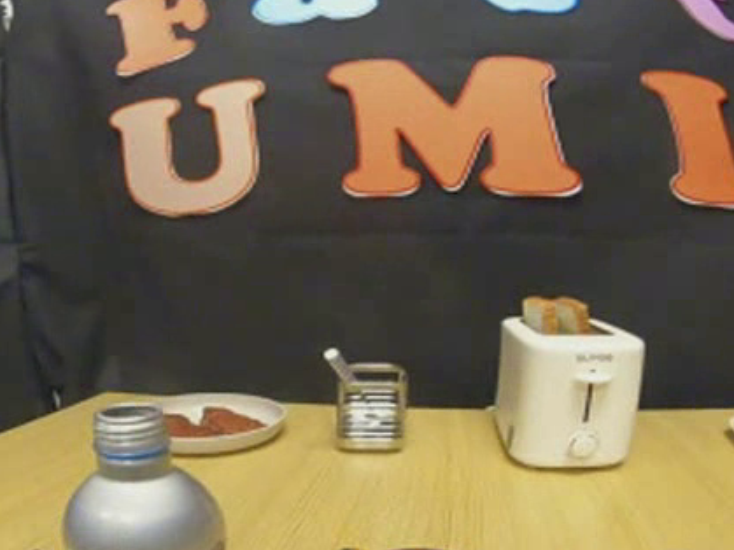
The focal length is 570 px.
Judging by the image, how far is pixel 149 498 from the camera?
0.186 m

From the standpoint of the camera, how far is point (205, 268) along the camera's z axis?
3.549ft

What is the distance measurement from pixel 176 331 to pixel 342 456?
0.601 m

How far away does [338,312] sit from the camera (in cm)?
100.3

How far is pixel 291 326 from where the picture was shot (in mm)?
1028

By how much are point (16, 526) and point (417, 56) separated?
0.975m

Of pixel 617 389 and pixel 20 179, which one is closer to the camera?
pixel 617 389

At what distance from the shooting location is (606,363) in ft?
1.703

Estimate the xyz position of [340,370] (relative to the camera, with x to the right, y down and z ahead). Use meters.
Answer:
(-0.029, 0.126, 0.659)

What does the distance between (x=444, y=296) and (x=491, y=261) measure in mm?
104

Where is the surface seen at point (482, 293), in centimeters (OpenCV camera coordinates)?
(19.0, 2.8, 92.7)

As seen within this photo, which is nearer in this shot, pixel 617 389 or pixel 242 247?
pixel 617 389

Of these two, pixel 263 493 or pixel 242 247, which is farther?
pixel 242 247

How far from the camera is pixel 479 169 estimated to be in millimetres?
921

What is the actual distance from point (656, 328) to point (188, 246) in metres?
0.869

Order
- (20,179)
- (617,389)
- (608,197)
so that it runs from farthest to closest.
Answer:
(20,179)
(608,197)
(617,389)

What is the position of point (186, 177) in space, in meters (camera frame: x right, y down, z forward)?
(-0.343, -0.228, 1.087)

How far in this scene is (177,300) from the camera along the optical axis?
110.6 cm

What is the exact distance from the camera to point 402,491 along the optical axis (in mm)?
531

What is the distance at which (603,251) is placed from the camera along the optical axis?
34.02 inches

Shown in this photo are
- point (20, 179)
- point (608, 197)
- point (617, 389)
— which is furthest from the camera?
point (20, 179)

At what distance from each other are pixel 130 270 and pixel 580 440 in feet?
3.149

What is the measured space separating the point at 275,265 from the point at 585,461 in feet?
2.243
